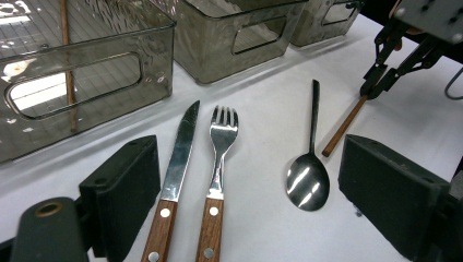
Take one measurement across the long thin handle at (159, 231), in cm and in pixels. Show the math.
Actual span ≈ 1.3 cm
Edge pixels: (151, 229), (171, 234)
Span in pixels = √((171 − 151)² + (234 − 229)²) = 21 px
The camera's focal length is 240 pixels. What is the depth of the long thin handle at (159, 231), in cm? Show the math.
Depth = focal length × actual span / span in pixels = 240 × 1.3 / 21 = 14.9 cm
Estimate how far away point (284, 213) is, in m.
0.184
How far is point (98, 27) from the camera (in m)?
0.291
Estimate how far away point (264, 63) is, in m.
0.314
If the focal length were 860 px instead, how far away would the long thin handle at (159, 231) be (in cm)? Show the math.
Depth = focal length × actual span / span in pixels = 860 × 1.3 / 21 = 53.2 cm
